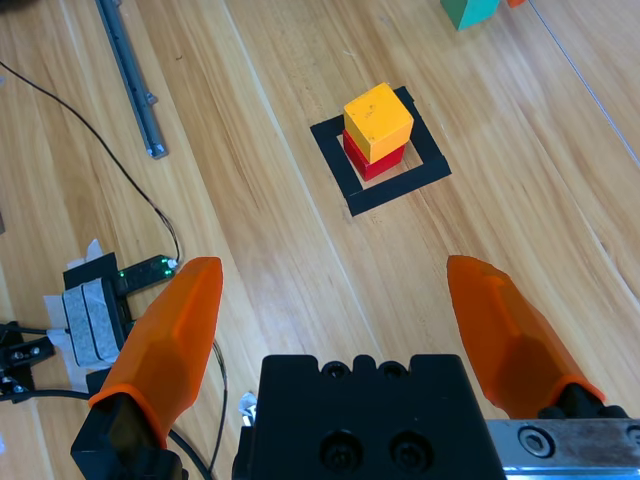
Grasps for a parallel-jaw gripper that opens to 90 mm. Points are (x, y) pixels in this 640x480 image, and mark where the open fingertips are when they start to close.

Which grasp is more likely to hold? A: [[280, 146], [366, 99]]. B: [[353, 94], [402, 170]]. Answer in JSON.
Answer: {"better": "B", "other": "finger_hits_object"}

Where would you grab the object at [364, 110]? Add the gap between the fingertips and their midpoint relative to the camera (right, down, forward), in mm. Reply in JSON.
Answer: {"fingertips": [[342, 114], [412, 150]], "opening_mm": 68, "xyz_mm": [48, -99, 332]}

